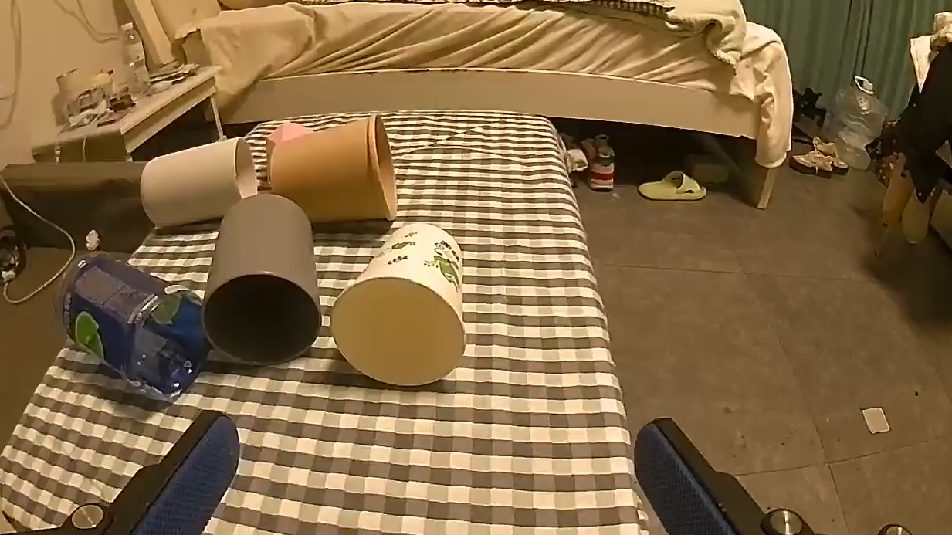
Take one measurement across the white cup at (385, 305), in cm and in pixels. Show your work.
Real span ≈ 6.5 cm
Edge pixels: (333, 307), (462, 303)
Apparent span = √((462 − 333)² + (307 − 303)²) = 129 px
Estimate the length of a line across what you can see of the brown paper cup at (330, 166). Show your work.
Real span ≈ 7.1 cm
Edge pixels: (324, 129), (339, 220)
Apparent span = √((339 − 324)² + (220 − 129)²) = 92 px
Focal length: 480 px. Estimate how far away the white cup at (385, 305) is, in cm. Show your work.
Distance from the camera = focal length × real span / apparent span = 480 × 6.5 / 129 = 24.2 cm
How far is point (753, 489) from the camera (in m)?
0.651
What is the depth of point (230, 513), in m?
0.197
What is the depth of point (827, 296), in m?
1.014
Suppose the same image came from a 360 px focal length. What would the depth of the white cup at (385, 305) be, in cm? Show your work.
Distance from the camera = focal length × real span / apparent span = 360 × 6.5 / 129 = 18.1 cm
